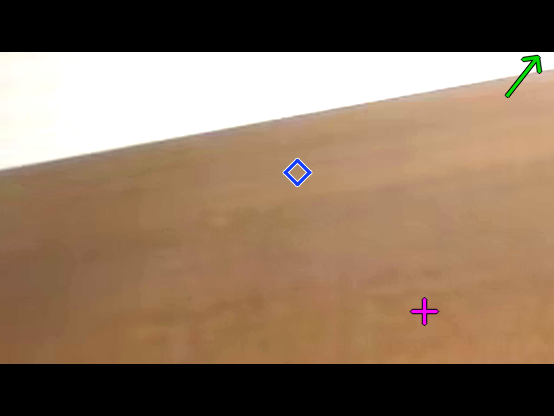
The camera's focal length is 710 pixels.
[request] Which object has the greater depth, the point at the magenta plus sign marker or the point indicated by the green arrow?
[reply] That would be the point indicated by the green arrow.
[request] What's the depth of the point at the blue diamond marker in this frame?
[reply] That's 0.555 metres.
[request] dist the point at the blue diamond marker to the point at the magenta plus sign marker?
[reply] Somewhere around 0.209 metres.
